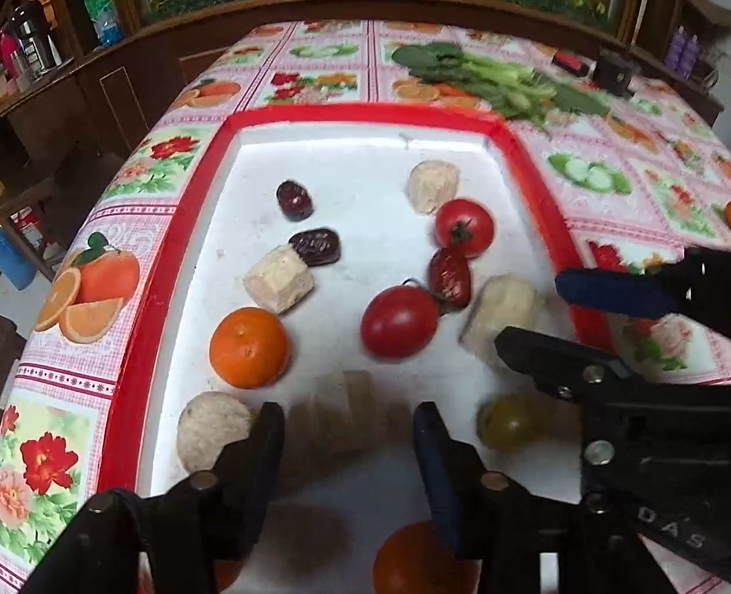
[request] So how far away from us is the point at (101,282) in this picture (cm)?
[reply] about 17 cm
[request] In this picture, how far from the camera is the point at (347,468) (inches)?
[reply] about 5 in
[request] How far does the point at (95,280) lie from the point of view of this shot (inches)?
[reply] about 7 in
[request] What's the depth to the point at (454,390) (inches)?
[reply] about 6 in
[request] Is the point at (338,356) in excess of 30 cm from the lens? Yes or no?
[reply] no
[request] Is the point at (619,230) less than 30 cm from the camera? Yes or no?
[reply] yes
